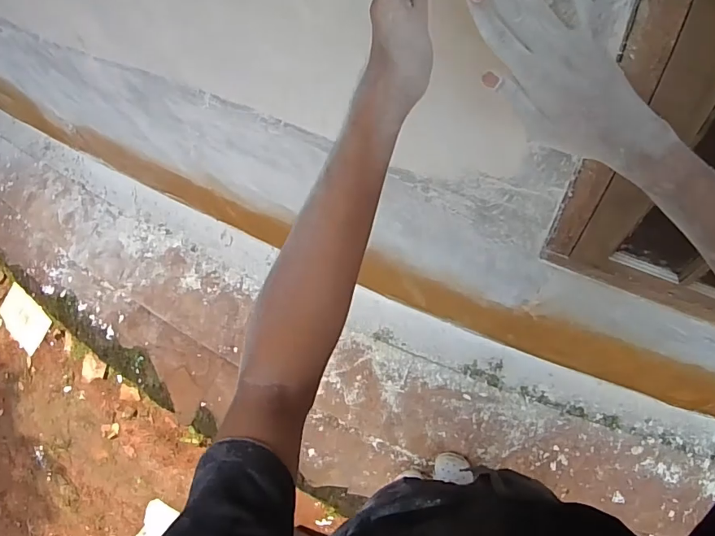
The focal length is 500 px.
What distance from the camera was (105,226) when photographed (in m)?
2.089

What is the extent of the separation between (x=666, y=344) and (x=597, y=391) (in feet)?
1.995

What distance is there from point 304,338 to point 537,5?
0.307 metres

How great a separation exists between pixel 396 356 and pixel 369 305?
224mm

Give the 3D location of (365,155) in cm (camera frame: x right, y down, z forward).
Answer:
(0.5, -7.6, 33.5)

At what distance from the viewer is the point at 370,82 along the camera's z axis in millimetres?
317

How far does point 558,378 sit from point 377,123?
1.465 m

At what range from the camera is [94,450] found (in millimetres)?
1854

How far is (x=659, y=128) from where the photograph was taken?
0.309 m

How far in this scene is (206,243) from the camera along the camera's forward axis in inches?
75.44

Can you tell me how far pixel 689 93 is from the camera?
37.7 cm

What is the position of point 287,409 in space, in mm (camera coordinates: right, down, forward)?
(-53, 109, 370)

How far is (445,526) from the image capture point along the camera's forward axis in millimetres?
453

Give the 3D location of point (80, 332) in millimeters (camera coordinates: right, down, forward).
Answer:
(-1226, 320, 1966)

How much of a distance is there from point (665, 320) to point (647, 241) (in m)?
0.288

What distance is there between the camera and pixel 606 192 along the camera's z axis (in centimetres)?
59.4

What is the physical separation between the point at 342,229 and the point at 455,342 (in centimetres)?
134.6

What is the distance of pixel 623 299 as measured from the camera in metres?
0.869
